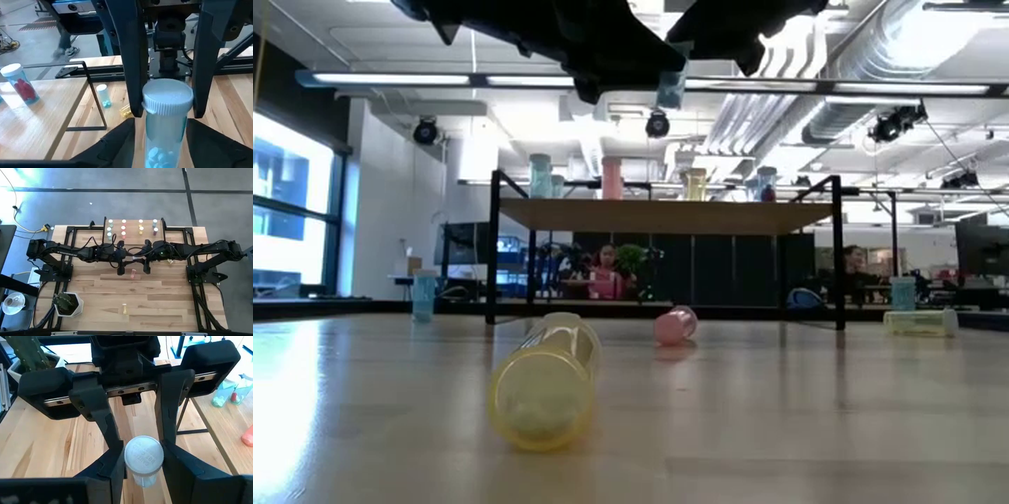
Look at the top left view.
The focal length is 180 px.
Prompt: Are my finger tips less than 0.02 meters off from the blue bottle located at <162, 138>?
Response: Yep.

